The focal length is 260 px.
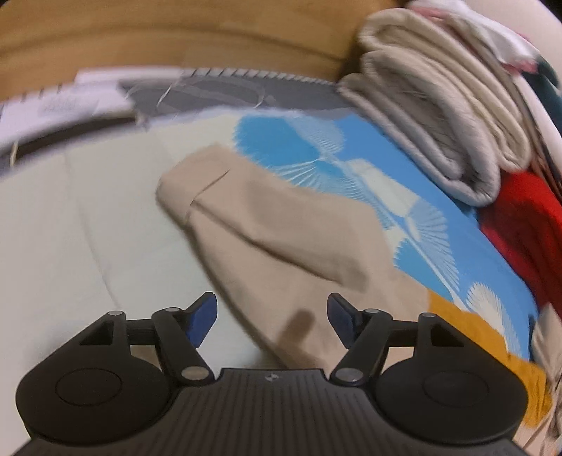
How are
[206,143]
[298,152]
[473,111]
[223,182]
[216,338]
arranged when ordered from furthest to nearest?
[473,111]
[298,152]
[206,143]
[223,182]
[216,338]

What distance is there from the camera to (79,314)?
0.15 metres

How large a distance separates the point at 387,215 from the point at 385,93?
1.447 ft

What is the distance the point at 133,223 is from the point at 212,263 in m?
0.09

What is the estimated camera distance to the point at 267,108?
428 millimetres

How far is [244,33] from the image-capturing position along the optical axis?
413 mm

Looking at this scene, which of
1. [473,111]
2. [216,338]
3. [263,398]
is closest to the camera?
[263,398]

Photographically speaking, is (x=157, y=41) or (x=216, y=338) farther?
(x=157, y=41)

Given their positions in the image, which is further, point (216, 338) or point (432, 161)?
point (432, 161)

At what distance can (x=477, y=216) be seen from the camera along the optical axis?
59.3 centimetres

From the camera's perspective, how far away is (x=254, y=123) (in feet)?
1.23

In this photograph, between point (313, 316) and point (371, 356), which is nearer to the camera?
point (371, 356)

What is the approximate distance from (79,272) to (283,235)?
0.582 ft

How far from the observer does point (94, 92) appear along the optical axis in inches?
11.39

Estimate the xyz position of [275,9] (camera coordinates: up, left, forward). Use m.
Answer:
(0.471, -0.001, 0.396)

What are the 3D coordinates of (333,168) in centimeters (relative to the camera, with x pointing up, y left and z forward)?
(9.9, -9.1, 38.2)

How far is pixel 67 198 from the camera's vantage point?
201mm

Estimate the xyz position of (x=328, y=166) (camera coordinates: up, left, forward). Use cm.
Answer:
(10.1, -8.1, 38.0)

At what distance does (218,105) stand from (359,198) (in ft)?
0.86

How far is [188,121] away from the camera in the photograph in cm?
32.1

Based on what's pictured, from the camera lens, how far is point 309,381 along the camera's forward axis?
0.185 feet

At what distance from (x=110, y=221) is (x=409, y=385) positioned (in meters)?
0.25

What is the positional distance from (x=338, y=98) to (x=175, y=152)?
1.794ft
